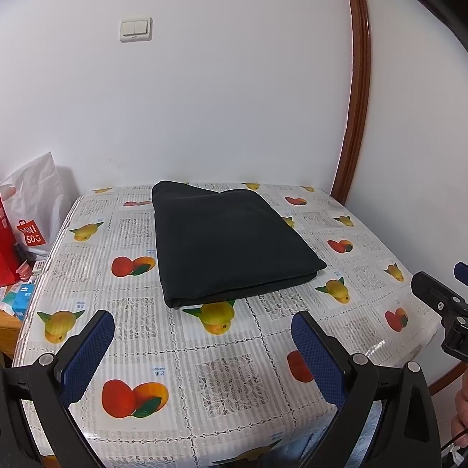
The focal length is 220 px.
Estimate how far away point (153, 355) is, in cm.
26.0
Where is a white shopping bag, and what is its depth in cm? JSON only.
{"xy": [34, 209], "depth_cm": 48.8}
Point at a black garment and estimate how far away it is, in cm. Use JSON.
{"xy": [228, 245], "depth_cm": 35.9}
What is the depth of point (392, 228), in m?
0.565
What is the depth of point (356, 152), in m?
0.651
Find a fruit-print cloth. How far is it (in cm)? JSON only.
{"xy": [214, 378], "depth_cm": 24.0}
